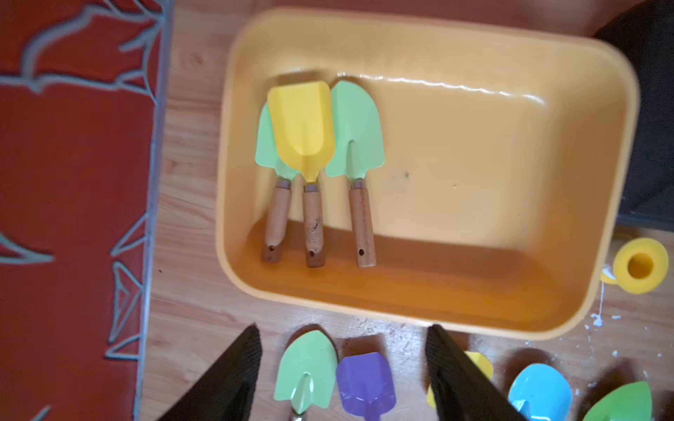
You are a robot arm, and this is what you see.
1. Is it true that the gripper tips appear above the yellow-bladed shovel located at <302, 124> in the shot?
No.
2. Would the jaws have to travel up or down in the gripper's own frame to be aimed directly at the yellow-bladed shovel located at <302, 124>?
Go up.
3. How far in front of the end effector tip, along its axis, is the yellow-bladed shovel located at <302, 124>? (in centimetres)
That'd be 19.7 centimetres.
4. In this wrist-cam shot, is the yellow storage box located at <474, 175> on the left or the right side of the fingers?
Hmm, right.
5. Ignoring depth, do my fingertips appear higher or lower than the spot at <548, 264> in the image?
In the image, the fingertips appear lower than the spot at <548, 264>.
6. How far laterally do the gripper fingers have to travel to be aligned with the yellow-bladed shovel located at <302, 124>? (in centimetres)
4.1 centimetres to the left, roughly.
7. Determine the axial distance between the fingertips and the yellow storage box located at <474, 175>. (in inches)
7.5 inches forward.
